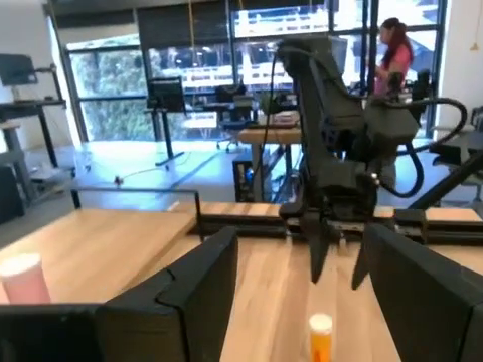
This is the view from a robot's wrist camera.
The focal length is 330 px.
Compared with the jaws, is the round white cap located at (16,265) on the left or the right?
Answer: left
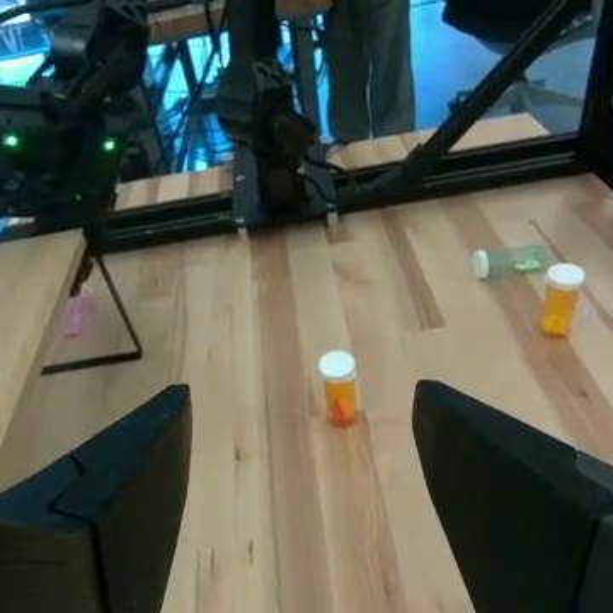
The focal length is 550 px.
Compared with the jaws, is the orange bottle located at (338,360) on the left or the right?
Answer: right
